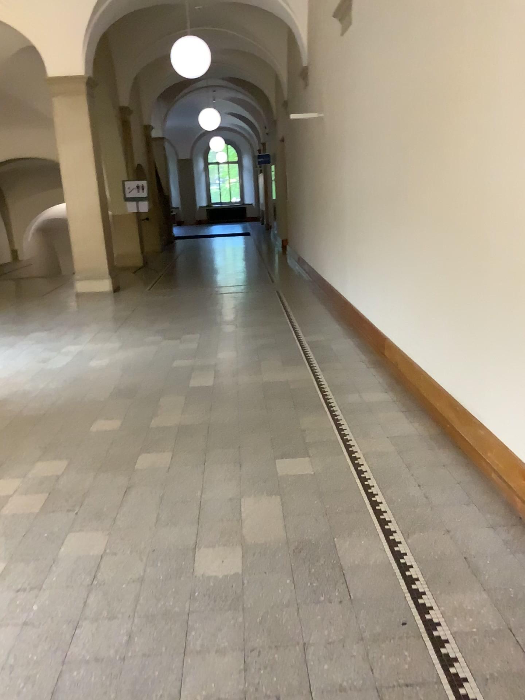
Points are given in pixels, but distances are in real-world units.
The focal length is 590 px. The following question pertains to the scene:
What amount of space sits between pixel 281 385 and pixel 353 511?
1.89 meters

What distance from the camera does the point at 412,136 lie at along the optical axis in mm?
4051

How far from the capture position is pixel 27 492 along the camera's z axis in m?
3.08

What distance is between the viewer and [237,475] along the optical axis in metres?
3.15

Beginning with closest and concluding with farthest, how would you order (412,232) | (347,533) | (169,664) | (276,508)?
(169,664) < (347,533) < (276,508) < (412,232)

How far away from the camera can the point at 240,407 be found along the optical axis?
4.16 meters

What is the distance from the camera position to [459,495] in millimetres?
2824

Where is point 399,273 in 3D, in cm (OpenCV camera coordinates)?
(107, -54, 455)

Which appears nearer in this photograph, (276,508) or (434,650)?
(434,650)

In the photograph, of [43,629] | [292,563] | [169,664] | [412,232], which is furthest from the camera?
[412,232]

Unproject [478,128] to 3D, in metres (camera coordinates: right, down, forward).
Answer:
(1.11, -1.09, 2.98)

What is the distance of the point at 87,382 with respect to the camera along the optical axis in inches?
188

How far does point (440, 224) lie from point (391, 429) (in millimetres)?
1304

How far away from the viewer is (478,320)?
3127mm

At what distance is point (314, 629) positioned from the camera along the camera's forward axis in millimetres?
2021

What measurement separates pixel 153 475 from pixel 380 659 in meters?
1.65

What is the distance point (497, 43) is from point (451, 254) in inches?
44.9

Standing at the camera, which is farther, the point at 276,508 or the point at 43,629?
the point at 276,508

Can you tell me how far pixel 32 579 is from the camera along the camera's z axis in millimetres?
2354

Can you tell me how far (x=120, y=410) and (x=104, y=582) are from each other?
1963mm

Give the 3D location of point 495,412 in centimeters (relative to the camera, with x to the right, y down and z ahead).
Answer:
(120, 36, 299)

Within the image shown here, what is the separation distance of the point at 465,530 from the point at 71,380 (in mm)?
3433
